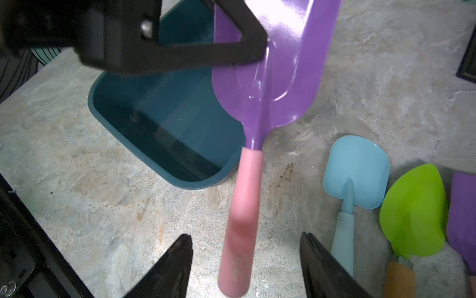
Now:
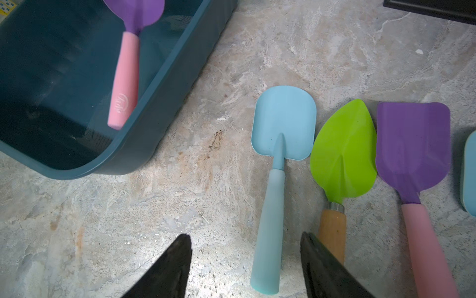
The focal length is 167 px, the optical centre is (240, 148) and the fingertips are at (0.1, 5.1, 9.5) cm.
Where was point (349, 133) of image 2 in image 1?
[419, 194]
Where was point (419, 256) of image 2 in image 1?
out of view
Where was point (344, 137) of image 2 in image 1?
[414, 197]
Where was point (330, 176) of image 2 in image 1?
[397, 231]
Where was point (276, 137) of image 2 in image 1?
[344, 181]
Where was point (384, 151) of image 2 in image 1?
[456, 220]
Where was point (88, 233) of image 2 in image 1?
[168, 230]
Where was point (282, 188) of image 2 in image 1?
[351, 231]
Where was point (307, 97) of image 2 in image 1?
[380, 152]
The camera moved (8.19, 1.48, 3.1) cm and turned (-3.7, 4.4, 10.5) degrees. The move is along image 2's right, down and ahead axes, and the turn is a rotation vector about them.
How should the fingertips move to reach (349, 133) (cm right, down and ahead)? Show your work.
In image 1: (419, 194)
Lens distortion: small
Without the rotation = (419, 194) rotated by (3.7, -4.4, -10.5) degrees = (396, 150)
Disparity in x = 396 - 349 = 47 px
Pixels from centre = 396 - 240 = 156 px
Depth = (focal length * move right - pixels from centre * move ahead) / disparity = (167 * 8.19 - 156 * 3.1) / 47 = (1367.73 - 483.6) / 47 = 884.13 / 47 = 18.8 cm
Right of the camera: about 12.1 cm
Down from the camera: about -1.5 cm
From the fingertips = (right, down, depth) - fingertips = (12.1, -1.5, 18.8) - (0.1, 5.1, 9.5) = (12.0, -6.6, 9.3) cm
Between the fingers? no
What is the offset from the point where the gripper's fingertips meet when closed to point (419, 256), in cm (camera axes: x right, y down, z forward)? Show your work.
In image 1: out of view, so can't triangulate
Depth by eye: about 14.3 cm
Right of the camera: about 15.3 cm
Down from the camera: about 8.7 cm
From the fingertips = (right, down, depth) - fingertips = (15.3, 8.7, 14.3) - (0.1, 5.1, 9.5) = (15.2, 3.6, 4.8) cm
Between the fingers? no
